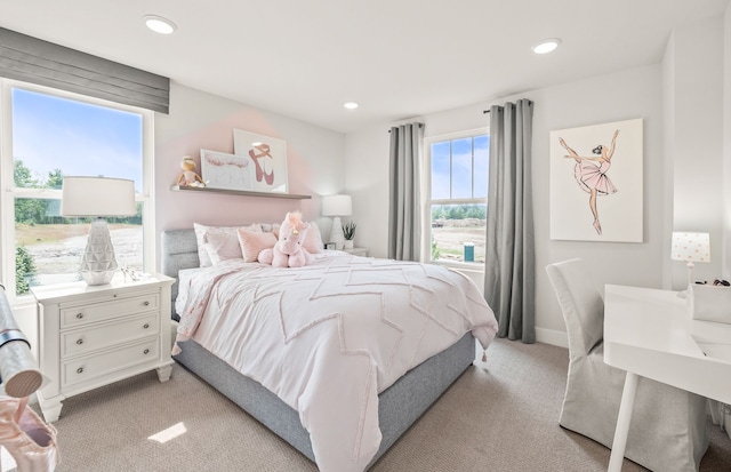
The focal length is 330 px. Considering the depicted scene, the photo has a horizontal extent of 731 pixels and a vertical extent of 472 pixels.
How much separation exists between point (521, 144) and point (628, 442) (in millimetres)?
2568

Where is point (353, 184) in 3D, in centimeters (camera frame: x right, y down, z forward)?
(-18, -76, 483)

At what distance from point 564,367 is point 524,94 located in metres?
2.59

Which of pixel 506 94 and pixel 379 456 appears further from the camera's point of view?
pixel 506 94

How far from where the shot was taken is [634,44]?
240 cm

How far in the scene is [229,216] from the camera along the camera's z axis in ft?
11.5

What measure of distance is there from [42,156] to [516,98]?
163 inches

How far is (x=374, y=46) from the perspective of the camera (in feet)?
7.98

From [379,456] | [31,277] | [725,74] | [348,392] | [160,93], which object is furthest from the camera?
[160,93]

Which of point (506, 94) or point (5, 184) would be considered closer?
point (5, 184)

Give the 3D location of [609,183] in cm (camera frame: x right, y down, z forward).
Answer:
(216, -46, 288)

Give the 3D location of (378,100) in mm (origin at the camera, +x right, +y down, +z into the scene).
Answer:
(143, -1480, 3555)

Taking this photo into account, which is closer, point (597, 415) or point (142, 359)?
point (597, 415)

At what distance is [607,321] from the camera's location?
57.4 inches

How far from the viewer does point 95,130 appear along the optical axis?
2713 millimetres

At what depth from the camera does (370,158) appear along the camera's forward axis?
4.63 meters

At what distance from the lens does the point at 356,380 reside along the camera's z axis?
1376 mm

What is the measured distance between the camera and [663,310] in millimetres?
1633

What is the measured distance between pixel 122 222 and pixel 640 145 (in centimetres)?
449

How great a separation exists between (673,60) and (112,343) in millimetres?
4210

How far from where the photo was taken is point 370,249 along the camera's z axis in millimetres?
4668

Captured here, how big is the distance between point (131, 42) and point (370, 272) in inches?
94.1

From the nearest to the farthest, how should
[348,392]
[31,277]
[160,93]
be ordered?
[348,392] → [31,277] → [160,93]
